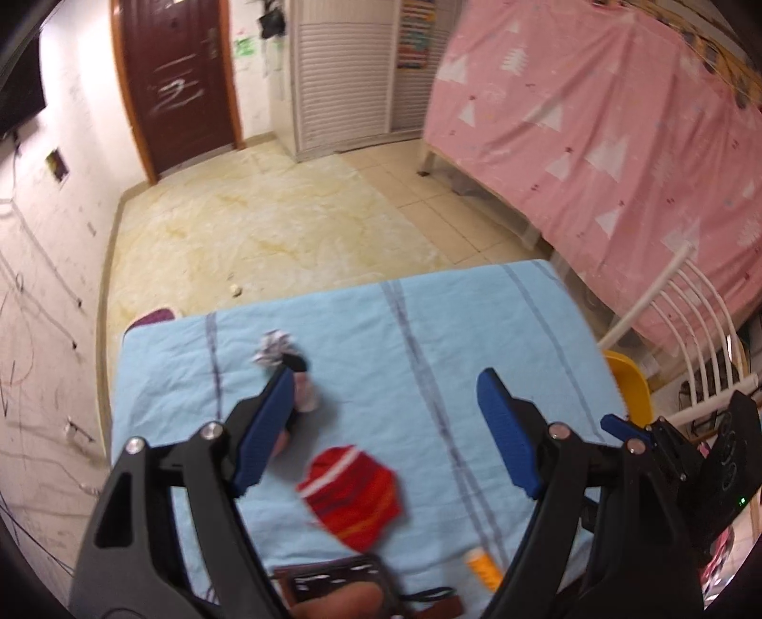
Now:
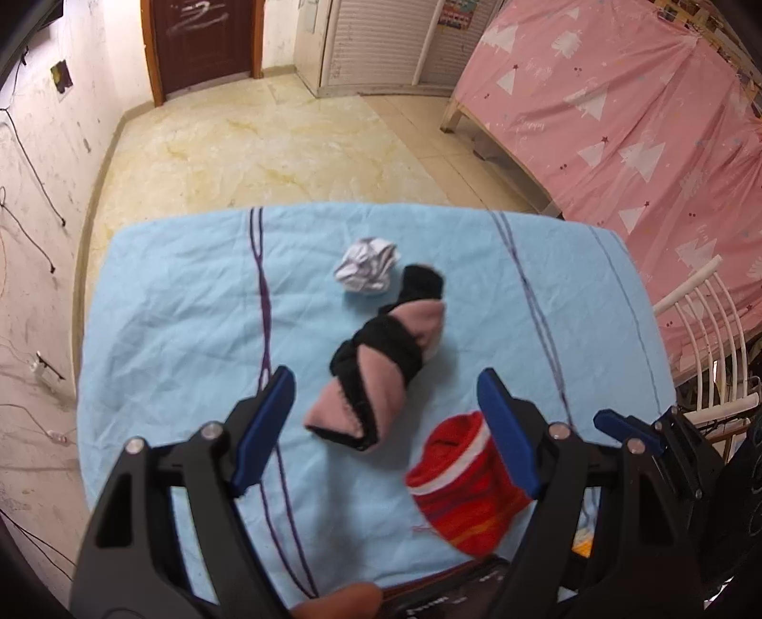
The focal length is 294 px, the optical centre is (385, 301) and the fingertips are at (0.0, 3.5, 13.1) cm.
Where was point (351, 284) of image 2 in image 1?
[261, 364]
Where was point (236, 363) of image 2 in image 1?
[203, 415]
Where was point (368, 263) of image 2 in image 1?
[269, 349]
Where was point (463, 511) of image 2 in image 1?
[338, 513]
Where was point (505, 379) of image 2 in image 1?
[382, 421]
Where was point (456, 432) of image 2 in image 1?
[331, 458]
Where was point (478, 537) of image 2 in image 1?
[355, 535]
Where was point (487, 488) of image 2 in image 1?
[350, 499]
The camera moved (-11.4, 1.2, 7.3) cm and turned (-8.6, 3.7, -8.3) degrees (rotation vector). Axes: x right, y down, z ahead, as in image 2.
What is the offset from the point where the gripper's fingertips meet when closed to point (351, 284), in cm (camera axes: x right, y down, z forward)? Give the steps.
Same point in image 1: (261, 364)
Lens distortion: too large to triangulate
Depth ≈ 17.1 cm
Right of the camera = (x − centre x) × depth ÷ focal length = (351 − 385) × 17.1 ÷ 294 = -2.0 cm
Down from the camera = (y − centre y) × depth ÷ focal length = (284 − 301) × 17.1 ÷ 294 = -1.0 cm
From the fingertips = (right, down, depth) − fingertips = (-2.0, -1.0, 17.1) − (0.0, 3.5, 13.1) = (-2.0, -4.5, 4.0) cm
If I closed now, would that point be between the fingertips? no
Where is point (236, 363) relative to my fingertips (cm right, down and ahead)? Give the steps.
Same point in image 1: (203, 415)
Lens distortion: too large to triangulate
Depth ≈ 15.0 cm
Right of the camera ≈ -8.5 cm
Down from the camera ≈ 3.5 cm
From the fingertips = (right, down, depth) − fingertips = (-8.5, 3.5, 15.0) − (0.0, 3.5, 13.1) = (-8.5, 0.0, 1.9) cm
If I closed now, would that point be between the fingertips? no
